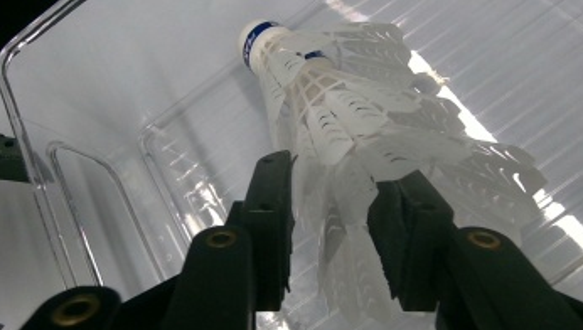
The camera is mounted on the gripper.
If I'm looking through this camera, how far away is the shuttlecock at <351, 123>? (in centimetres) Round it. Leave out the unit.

11

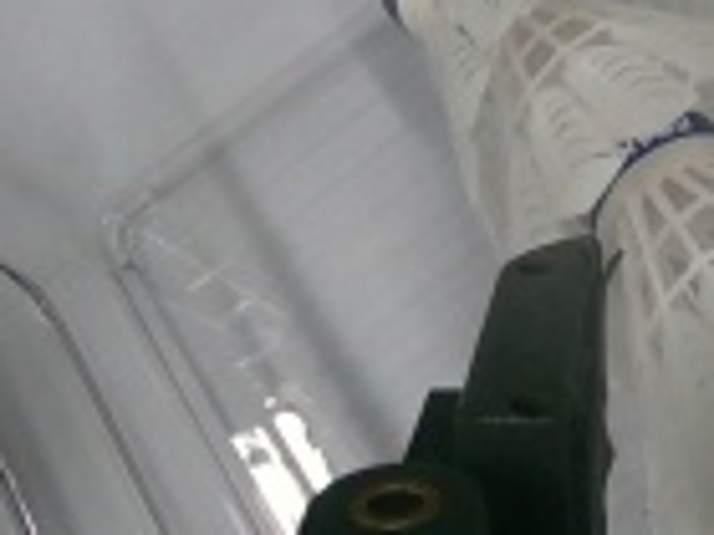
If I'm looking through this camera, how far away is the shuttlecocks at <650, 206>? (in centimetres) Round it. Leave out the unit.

12

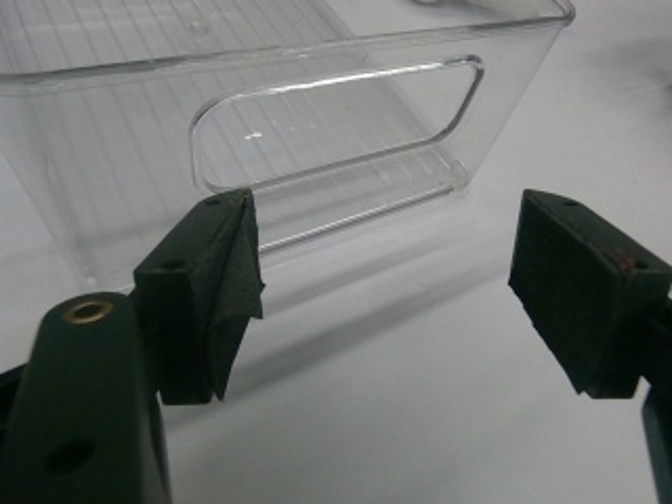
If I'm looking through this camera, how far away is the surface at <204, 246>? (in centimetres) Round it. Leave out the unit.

8

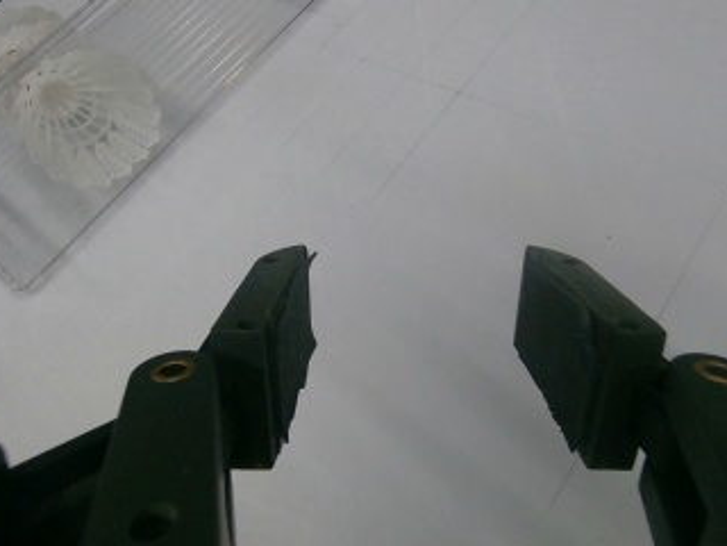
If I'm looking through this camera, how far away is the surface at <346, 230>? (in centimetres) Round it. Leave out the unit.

21

